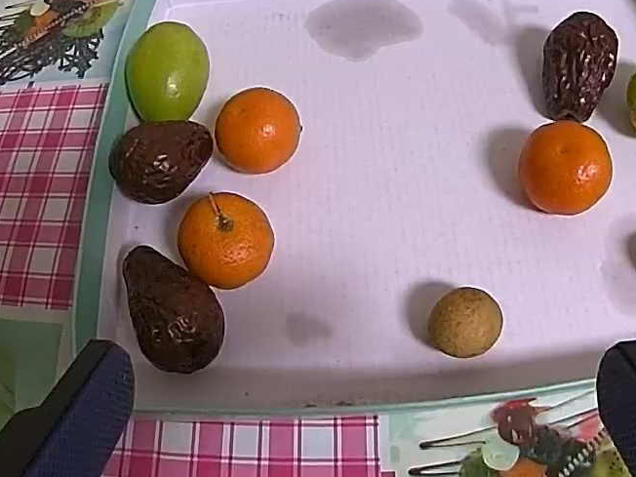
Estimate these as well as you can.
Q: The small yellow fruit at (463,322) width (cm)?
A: approx. 2.6 cm
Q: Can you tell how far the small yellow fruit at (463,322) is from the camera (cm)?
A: approx. 20.0 cm
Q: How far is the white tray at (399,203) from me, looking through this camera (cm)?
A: approx. 24.8 cm
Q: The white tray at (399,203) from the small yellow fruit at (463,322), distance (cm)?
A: approx. 6.5 cm
